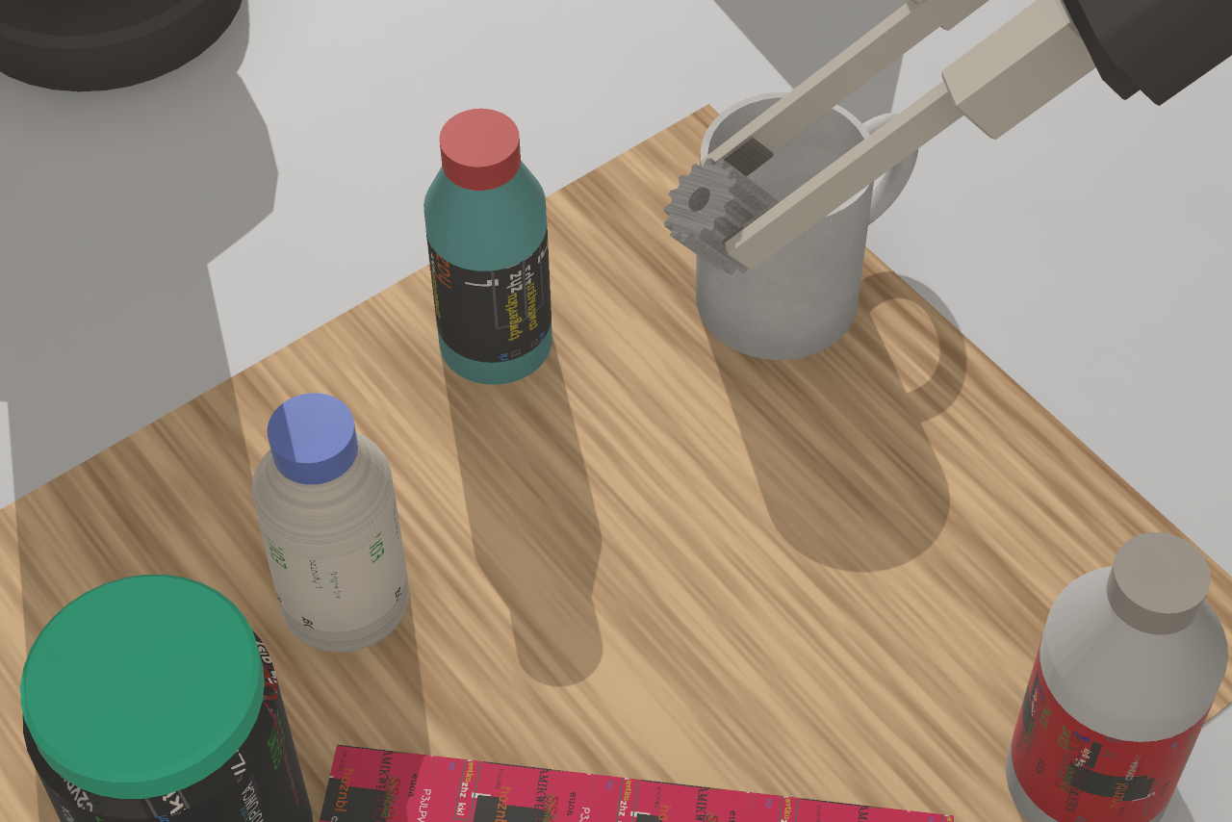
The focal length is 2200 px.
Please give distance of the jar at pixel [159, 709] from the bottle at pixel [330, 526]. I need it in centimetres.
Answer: around 11.3 centimeters
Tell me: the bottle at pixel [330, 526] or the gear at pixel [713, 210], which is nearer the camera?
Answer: the gear
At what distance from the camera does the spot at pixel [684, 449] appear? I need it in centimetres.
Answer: around 88.8 centimeters
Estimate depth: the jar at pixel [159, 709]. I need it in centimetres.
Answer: around 67.7 centimeters
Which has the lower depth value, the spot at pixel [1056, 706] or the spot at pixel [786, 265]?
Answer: the spot at pixel [1056, 706]
